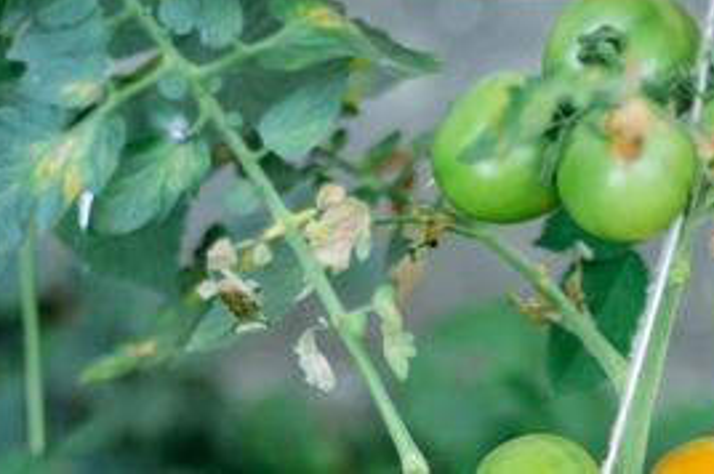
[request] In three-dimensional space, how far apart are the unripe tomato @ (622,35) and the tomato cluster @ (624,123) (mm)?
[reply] 74
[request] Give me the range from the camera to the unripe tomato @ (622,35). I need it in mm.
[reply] 1222
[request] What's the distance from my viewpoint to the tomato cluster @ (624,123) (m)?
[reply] 1.156
